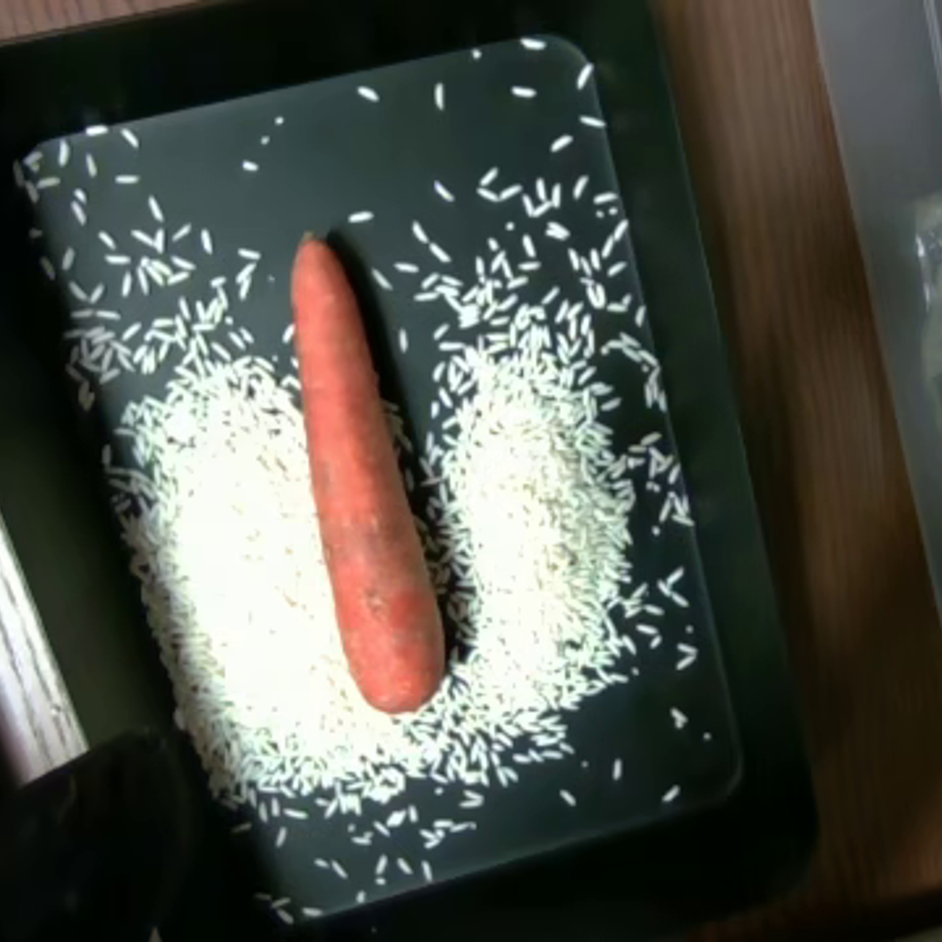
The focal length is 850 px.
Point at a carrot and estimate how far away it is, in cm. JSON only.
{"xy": [370, 540], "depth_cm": 23.9}
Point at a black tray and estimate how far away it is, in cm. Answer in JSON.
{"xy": [668, 867], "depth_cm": 27.7}
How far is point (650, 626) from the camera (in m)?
0.27
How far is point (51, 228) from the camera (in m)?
0.23
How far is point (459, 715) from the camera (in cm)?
27.0
